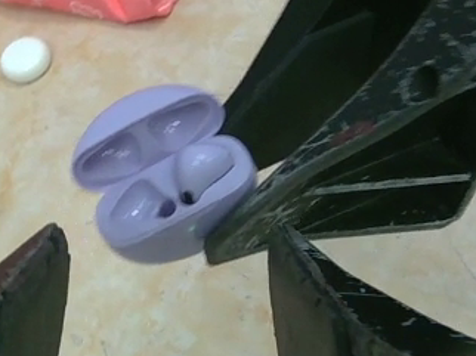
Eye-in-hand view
Held up at the same distance, which would hide a larger area of the wall behind it, the pale purple earbud near (x=203, y=164) or the lavender charging case near (x=123, y=158)? Answer: the lavender charging case
If each had a box made to fit it snugly and you swapped their boxes, which would rattle around loosely, the pale purple earbud near (x=203, y=164) or the lavender charging case near (x=123, y=158)? Answer: the pale purple earbud
